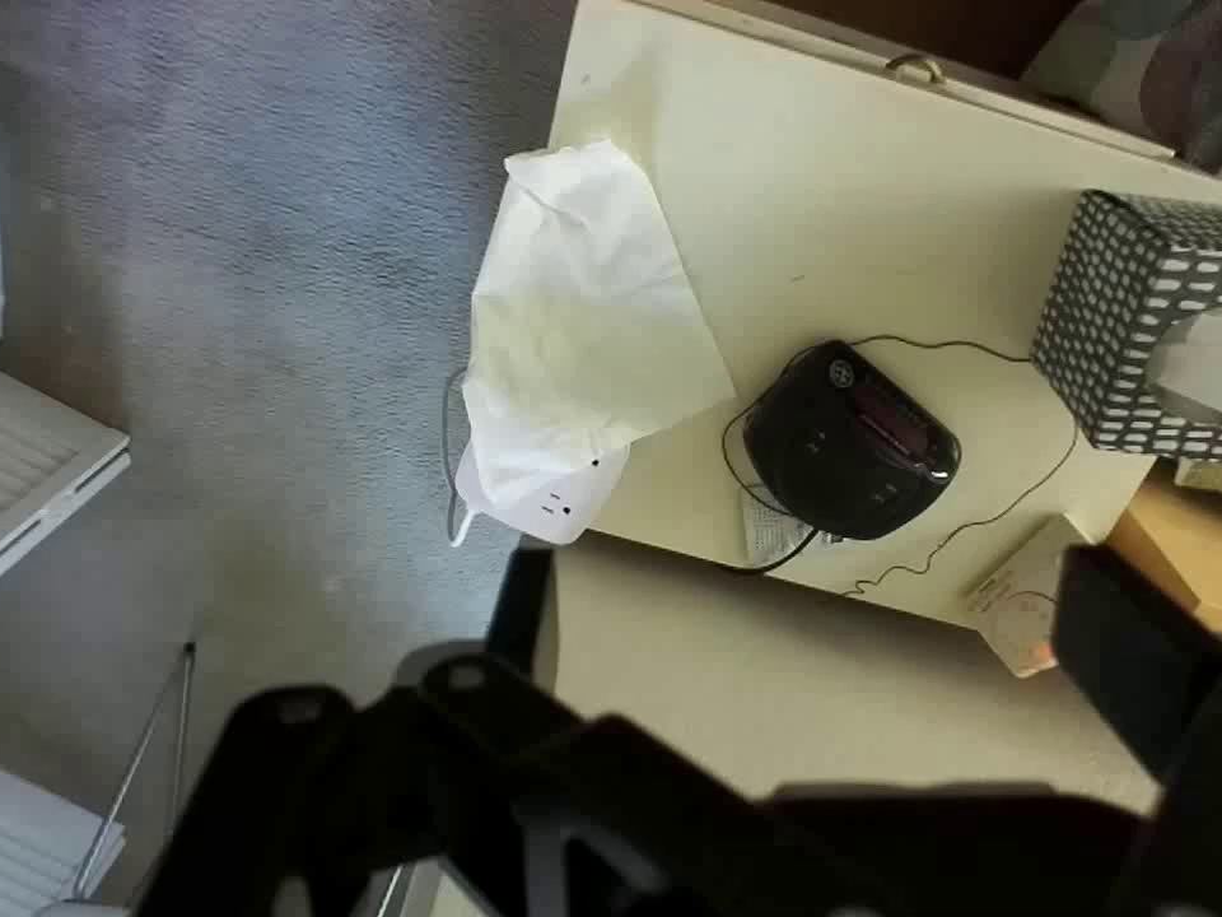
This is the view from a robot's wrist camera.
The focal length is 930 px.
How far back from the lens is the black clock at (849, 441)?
Depth: 22.8in.
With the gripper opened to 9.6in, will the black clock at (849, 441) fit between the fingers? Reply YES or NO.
YES
